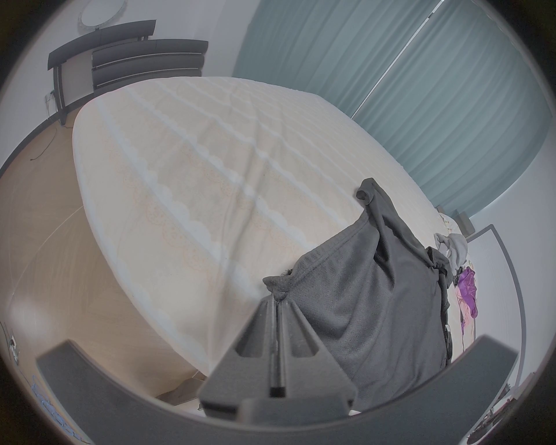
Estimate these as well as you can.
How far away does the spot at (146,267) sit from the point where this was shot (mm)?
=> 94 millimetres
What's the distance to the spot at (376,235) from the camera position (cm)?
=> 20.7 centimetres
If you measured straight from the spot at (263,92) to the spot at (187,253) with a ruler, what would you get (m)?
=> 0.570 metres
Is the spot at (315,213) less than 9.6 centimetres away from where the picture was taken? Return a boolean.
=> false
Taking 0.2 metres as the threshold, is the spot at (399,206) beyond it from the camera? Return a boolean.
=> true
